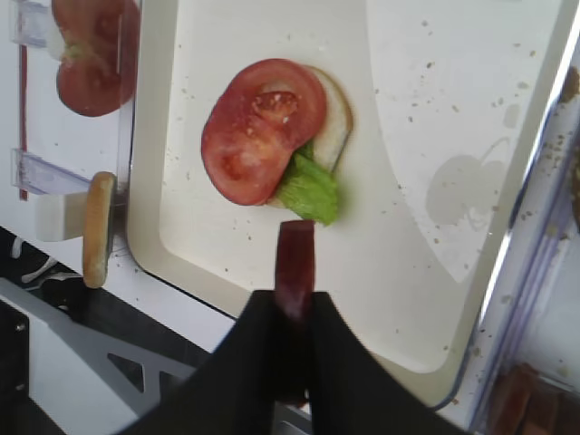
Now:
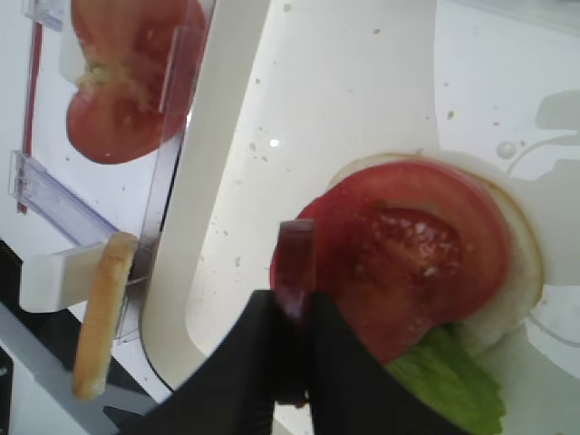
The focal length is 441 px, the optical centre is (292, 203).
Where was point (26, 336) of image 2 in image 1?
[37, 302]
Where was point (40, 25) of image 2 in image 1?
[25, 47]
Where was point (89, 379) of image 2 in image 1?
[93, 258]
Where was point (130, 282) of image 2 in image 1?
[113, 204]
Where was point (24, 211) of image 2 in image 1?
[25, 197]
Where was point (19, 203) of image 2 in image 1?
[21, 190]
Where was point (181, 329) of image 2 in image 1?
[157, 241]
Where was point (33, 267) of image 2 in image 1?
[41, 206]
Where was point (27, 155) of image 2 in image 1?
[24, 150]
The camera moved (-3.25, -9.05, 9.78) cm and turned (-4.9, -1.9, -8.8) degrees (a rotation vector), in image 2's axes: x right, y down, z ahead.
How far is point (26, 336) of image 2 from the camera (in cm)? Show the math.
In image 1: (37, 302)
Lens distortion: small
With the camera's turn undone = (37, 302) rotated by (4.9, 1.9, 8.8) degrees = (50, 224)
Parallax in y = 224 − 336 = -112 px
Pixels from centre = 224 − 203 = 21 px
Depth = (focal length × move down − pixels from centre × move ahead) / parallax = (441 × (-9.05) − 21 × 9.78) / (-112) = (-3991.05 − 205.38) / (-112) = -4196.43 / (-112) = 37.5 cm
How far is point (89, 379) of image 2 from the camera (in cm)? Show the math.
In image 1: (93, 258)
Lens distortion: small
With the camera's turn undone = (93, 258) rotated by (4.9, 1.9, 8.8) degrees = (108, 190)
Parallax in y = 190 − 379 = -189 px
Pixels from centre = 190 − 203 = -13 px
Depth = (focal length × move down − pixels from centre × move ahead) / parallax = (441 × (-9.05) − (-13) × 9.78) / (-189) = (-3991.05 − (-127.14)) / (-189) = -3863.91 / (-189) = 20.4 cm
